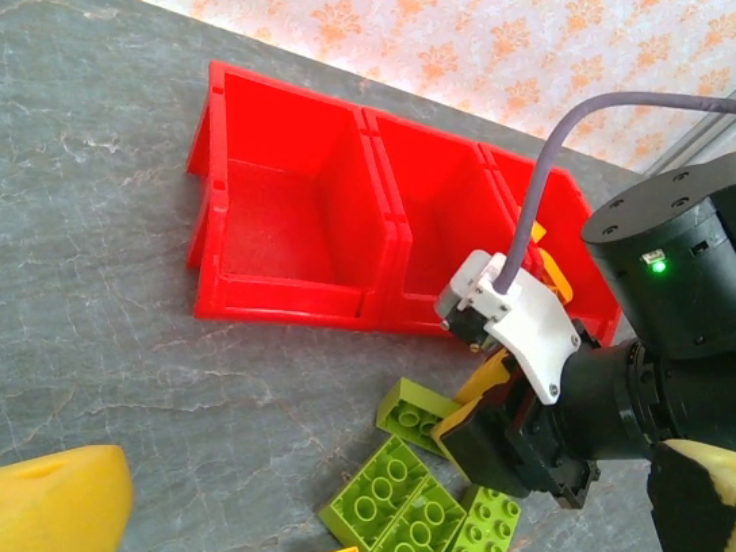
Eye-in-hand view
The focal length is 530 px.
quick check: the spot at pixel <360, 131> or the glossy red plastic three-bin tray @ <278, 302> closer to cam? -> The glossy red plastic three-bin tray @ <278, 302> sits closer.
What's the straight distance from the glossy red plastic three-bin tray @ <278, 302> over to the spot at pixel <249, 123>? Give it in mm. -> They're about 160 mm apart.
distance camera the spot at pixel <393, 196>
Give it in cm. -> The spot at pixel <393, 196> sits about 37 cm away.
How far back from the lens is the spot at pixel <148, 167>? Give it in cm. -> Depth: 39 cm.
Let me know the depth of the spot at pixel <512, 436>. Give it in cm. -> I'd say 26 cm.
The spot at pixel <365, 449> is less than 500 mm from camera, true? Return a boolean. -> true
